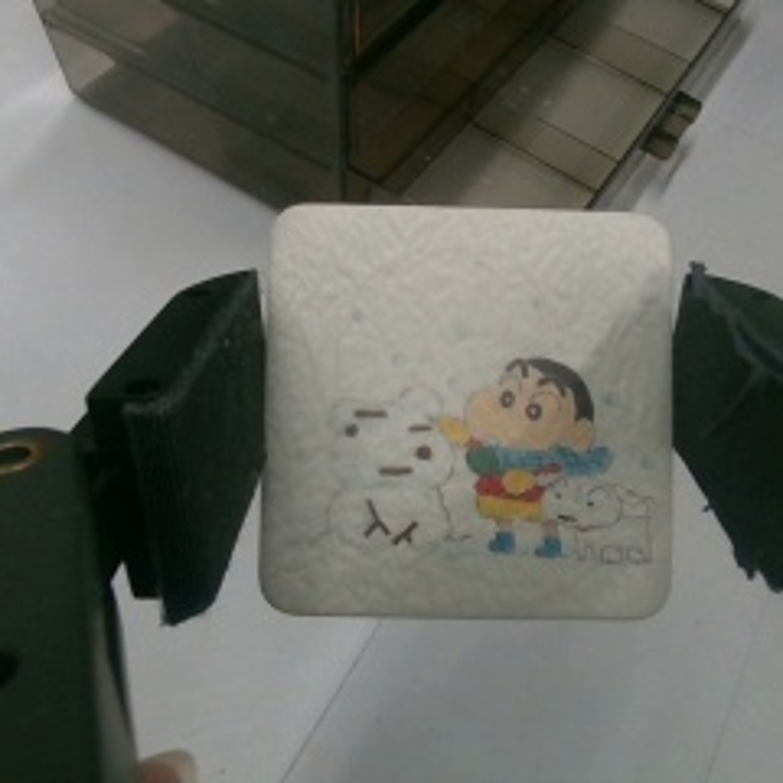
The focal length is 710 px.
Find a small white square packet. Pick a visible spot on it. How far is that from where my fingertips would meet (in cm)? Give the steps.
Where the fingertips would meet: pixel (452, 361), depth ≈ 10.8 cm
Small white square packet: pixel (464, 481), depth ≈ 9.0 cm
Ahead = object depth − fingertip depth = 9.0 − 10.8 = -1.8 cm
Right of the fingertips ≈ 0.1 cm
Down from the fingertips ≈ 1.6 cm
Straight-line distance = √(ahead² + right² + down²) = √((-1.8)² + 0.1² + 1.6²) = 2.4 cm
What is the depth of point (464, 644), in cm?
19.2
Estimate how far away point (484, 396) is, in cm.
9.1
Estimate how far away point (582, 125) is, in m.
0.294
